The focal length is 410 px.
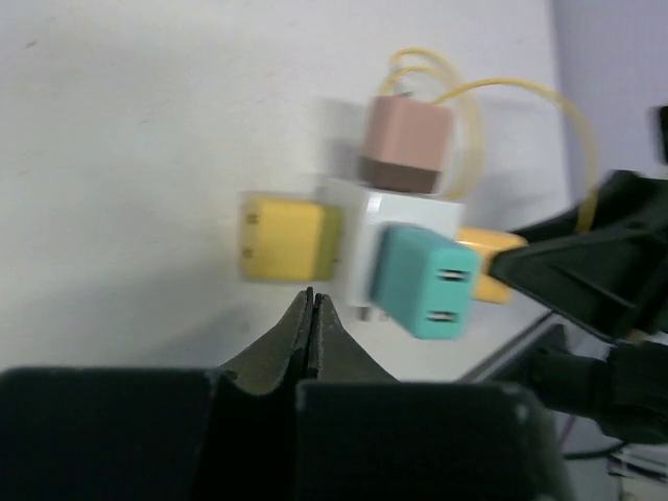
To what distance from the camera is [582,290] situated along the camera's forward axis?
234 mm

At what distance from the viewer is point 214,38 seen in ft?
0.713

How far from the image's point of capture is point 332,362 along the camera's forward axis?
0.084 meters

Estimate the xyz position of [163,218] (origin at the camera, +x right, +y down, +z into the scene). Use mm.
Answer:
(-81, -17, 195)

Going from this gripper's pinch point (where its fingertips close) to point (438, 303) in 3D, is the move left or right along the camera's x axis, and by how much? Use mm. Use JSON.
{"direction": "right", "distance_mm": 49}

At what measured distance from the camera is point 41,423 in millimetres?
31

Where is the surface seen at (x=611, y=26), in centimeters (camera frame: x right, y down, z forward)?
(39.9, -32.4, 57.8)

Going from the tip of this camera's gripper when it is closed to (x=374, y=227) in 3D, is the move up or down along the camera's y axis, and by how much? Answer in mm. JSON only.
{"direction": "up", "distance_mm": 30}

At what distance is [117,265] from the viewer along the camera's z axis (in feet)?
0.594

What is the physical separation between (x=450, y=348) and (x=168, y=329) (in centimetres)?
25.3

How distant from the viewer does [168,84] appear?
0.200 meters

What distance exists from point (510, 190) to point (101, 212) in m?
0.418

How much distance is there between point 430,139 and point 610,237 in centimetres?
11.5

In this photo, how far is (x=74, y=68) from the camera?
172 millimetres

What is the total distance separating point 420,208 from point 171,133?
0.418 feet

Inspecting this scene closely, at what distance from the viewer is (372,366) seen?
8.2cm

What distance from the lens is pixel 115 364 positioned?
0.179 meters

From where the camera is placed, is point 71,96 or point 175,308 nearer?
point 71,96

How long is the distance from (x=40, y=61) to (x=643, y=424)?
48.8 centimetres

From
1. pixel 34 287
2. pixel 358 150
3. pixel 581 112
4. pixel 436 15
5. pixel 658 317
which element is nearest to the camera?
pixel 34 287

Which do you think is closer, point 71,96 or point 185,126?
point 71,96

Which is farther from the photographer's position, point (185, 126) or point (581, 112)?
point (581, 112)

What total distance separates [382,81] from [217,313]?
214mm

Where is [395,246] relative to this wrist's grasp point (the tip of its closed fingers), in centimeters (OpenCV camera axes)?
(3.4, -2.1, 3.5)

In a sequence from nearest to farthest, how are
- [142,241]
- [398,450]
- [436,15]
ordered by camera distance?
[398,450], [142,241], [436,15]

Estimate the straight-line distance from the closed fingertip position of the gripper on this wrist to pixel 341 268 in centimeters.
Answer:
6.3

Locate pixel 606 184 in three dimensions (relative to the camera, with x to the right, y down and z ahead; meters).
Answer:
(0.181, -0.045, 0.266)
